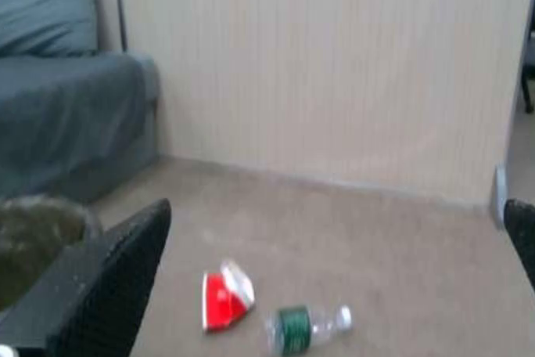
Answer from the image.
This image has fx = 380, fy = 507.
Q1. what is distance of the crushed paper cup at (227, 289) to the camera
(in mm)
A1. 758

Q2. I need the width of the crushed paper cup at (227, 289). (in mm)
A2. 100

